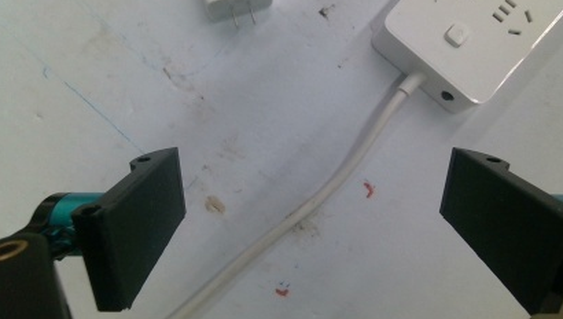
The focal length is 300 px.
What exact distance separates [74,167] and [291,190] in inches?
6.44

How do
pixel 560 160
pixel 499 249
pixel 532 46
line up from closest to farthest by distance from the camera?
pixel 499 249
pixel 532 46
pixel 560 160

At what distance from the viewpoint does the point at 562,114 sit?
8.35 inches

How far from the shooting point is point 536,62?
0.215 m

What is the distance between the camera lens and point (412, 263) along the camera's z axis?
0.212 metres

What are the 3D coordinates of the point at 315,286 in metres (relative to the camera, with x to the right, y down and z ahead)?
(0.024, 0.091, 0.213)

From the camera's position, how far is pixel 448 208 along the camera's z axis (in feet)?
0.345

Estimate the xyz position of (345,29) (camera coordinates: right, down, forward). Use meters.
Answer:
(0.048, -0.097, 0.221)

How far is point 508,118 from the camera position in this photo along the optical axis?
0.213 m

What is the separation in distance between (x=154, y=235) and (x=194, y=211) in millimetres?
137

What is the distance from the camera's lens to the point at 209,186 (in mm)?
219

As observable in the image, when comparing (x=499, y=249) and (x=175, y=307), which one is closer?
(x=499, y=249)

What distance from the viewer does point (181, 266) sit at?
0.218 metres

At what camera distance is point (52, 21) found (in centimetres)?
23.0

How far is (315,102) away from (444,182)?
0.356 ft

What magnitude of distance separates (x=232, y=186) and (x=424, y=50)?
159 millimetres

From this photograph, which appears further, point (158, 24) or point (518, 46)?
point (158, 24)
